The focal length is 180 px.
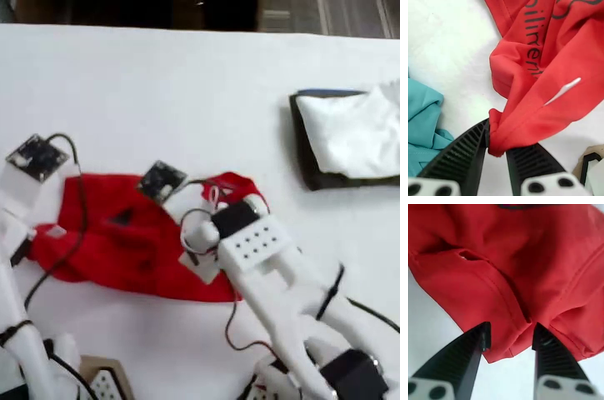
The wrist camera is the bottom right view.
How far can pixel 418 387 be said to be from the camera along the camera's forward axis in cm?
7.0

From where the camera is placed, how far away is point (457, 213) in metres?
0.138

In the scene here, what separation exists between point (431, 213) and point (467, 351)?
109 millimetres

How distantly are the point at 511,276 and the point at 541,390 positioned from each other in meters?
0.101

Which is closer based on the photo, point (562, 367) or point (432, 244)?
point (562, 367)

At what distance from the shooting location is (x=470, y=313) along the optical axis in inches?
6.43

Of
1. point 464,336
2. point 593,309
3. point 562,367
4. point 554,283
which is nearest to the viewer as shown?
point 562,367

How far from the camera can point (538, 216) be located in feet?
0.461

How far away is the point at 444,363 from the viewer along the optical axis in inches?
3.54

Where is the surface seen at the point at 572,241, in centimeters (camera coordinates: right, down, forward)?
(4.7, -4.3, 13.4)

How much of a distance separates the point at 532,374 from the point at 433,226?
171mm

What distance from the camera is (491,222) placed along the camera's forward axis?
14.4 cm

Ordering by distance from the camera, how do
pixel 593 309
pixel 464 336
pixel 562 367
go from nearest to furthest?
pixel 562 367, pixel 464 336, pixel 593 309

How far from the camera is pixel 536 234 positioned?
0.145m

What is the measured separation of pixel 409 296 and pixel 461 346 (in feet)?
0.308

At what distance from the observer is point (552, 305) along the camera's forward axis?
0.147 metres

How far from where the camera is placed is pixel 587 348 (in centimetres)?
18.5

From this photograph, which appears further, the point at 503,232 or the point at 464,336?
the point at 503,232

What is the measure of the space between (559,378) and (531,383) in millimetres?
136

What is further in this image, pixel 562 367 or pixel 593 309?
pixel 593 309

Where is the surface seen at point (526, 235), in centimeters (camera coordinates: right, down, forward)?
(1.6, -5.3, 14.8)

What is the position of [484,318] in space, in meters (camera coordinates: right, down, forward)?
(-0.020, 0.015, 0.165)

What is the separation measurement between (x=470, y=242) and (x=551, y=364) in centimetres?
10.6
